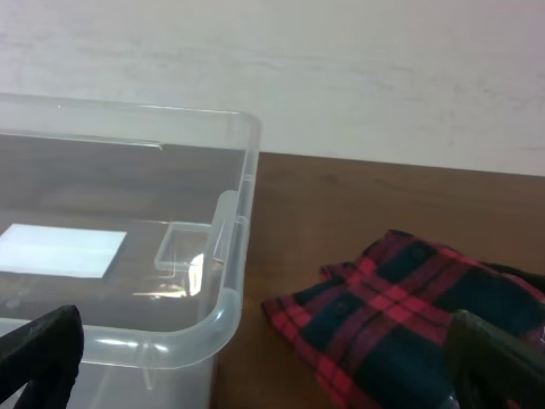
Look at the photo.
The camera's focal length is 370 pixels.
the spot at pixel (26, 314) depth = 293 mm
more distant: the spot at pixel (479, 268) or the spot at pixel (131, 143) = the spot at pixel (131, 143)
direct distance the spot at pixel (26, 314)–the spot at pixel (479, 268) = 351 mm
which nearer the spot at pixel (236, 300) vs the spot at pixel (399, 216) = the spot at pixel (236, 300)
distance camera to the spot at pixel (135, 186) = 391 mm
camera-to-spot at pixel (148, 160) distance = 375 mm
